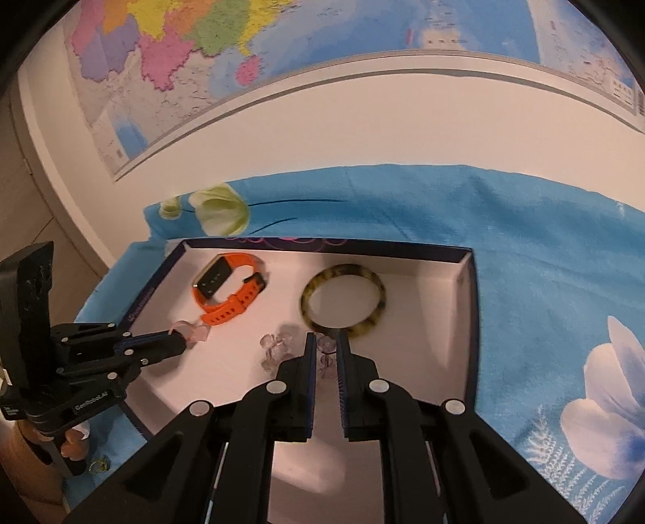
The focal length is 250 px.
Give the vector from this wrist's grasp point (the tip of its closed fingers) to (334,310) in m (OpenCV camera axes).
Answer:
(0.007, -0.014, 0.044)

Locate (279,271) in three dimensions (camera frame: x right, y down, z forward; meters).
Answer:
(-0.039, -0.007, 0.214)

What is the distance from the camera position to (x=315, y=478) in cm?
10.2

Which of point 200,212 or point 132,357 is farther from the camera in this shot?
point 200,212

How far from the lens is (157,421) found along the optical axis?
142 millimetres

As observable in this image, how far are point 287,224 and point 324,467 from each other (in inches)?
9.94

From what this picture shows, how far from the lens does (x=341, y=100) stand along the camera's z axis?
0.185 metres

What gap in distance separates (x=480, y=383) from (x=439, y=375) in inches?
1.05

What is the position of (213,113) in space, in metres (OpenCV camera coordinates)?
(-0.134, -0.203, 0.230)

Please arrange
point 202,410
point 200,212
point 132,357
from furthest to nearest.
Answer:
point 200,212, point 132,357, point 202,410

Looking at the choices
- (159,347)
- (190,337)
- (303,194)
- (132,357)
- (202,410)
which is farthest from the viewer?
(303,194)

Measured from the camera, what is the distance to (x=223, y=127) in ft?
0.801

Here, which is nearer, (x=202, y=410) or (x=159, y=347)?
(x=202, y=410)

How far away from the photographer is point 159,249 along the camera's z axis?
1.099ft

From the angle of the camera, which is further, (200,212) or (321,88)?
(200,212)

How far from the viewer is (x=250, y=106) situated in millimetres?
214

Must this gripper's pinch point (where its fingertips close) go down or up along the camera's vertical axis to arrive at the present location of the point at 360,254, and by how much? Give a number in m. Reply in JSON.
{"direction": "up", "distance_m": 0.055}

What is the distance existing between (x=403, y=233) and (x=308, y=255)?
0.100 metres

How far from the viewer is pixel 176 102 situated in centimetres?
22.5

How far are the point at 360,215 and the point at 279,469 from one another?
0.740 ft

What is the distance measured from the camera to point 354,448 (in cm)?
11.0

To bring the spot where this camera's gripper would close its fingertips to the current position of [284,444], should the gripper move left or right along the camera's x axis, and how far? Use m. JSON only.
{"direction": "left", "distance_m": 0.024}

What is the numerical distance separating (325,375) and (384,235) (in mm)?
154

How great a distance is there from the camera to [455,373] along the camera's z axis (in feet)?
0.392

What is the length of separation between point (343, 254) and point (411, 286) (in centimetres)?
5.6

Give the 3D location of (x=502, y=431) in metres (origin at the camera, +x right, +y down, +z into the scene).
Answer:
(0.097, 0.083, 0.088)

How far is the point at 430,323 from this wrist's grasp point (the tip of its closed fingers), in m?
0.070
